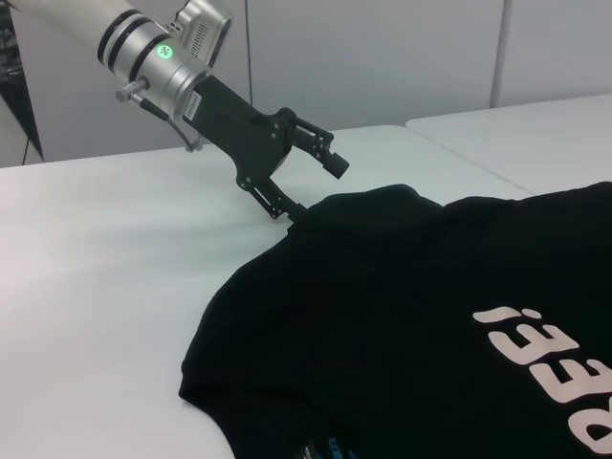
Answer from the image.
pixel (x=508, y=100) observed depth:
97.8 cm
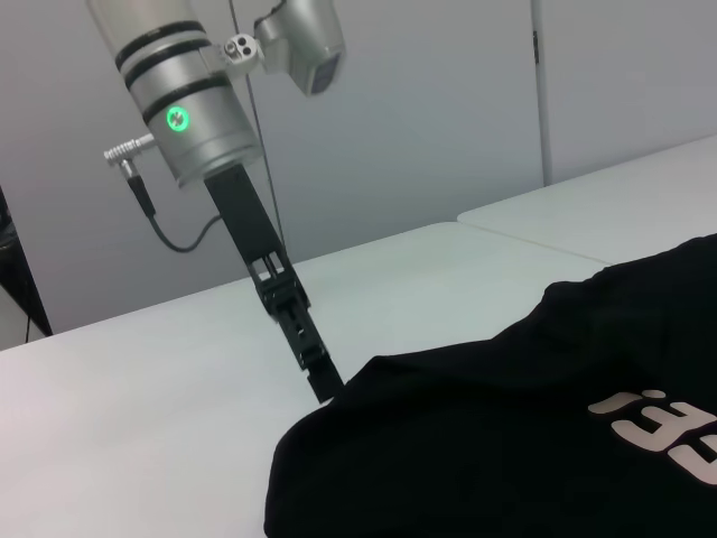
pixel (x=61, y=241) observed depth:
87.9 cm
